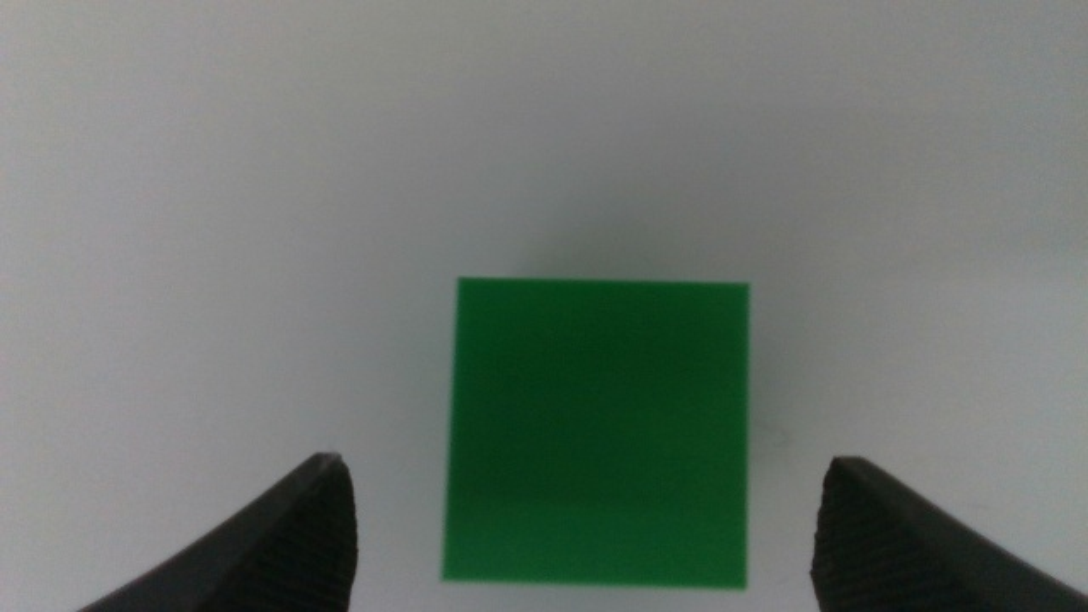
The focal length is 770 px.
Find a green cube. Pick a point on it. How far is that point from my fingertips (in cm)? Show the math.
Where the fingertips would meet: pixel (587, 509), depth ≈ 11.9 cm
Green cube: pixel (599, 500), depth ≈ 13.4 cm
Forward = object depth - fingertip depth = 13.4 - 11.9 = 1.5 cm
Right of the fingertips ≈ 0.3 cm
Down from the fingertips ≈ 0.3 cm
Straight-line distance = sqrt(forward^2 + right^2 + down^2) = sqrt(1.5^2 + 0.3^2 + 0.3^2) = 1.6 cm
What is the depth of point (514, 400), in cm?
13.5
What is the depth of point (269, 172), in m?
0.178
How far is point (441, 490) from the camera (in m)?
0.174
